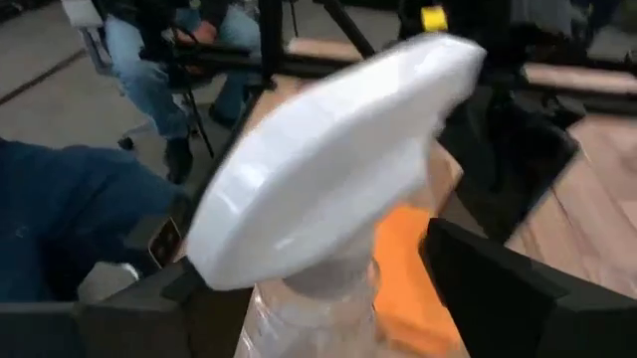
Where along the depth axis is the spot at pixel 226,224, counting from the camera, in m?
0.063 m

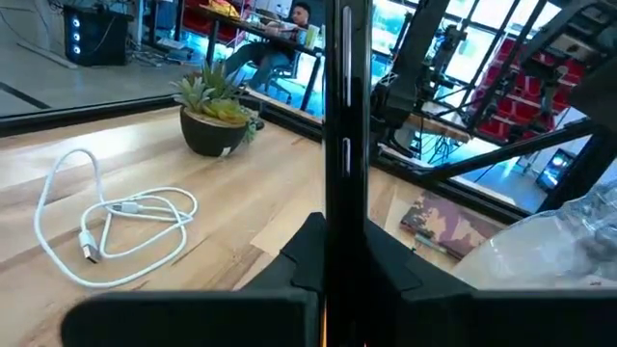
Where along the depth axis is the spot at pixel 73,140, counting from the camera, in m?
0.409 m

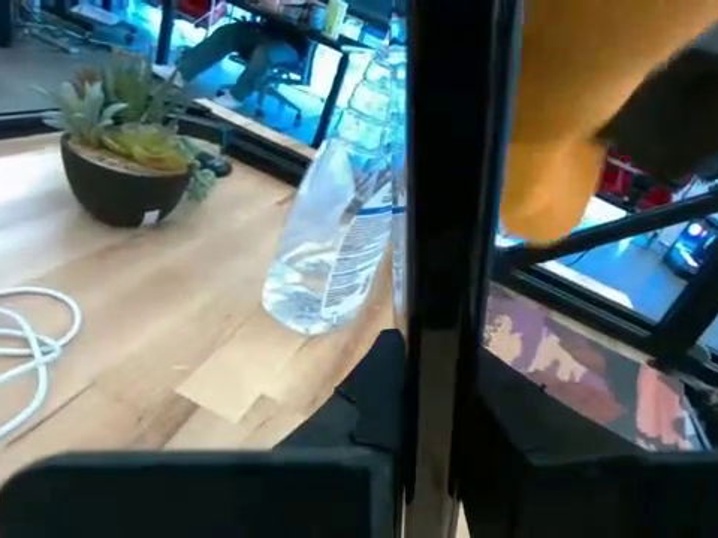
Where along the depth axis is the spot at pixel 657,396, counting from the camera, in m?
0.454 m

